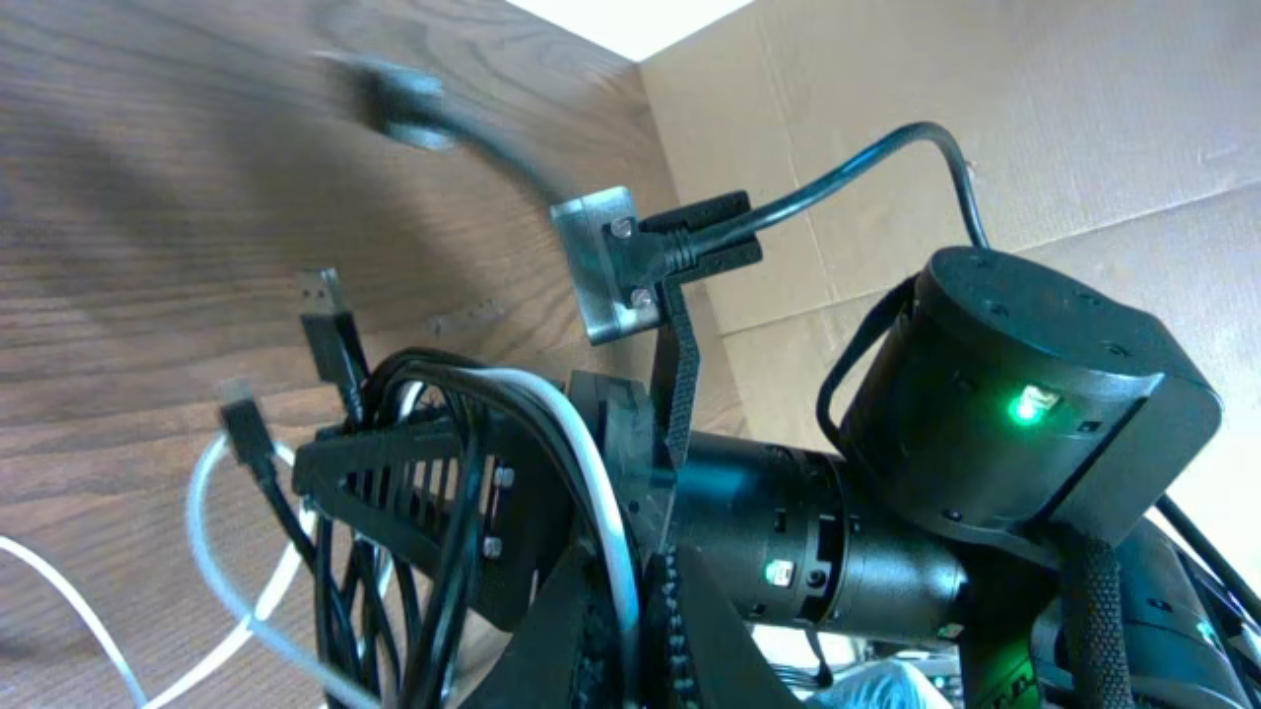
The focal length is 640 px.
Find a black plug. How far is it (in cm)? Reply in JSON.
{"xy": [330, 327], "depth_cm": 18.2}
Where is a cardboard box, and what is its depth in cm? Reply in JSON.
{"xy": [1092, 95], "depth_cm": 70.0}
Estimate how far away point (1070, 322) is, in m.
0.151
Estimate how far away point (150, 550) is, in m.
0.277
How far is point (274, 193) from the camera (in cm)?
37.1
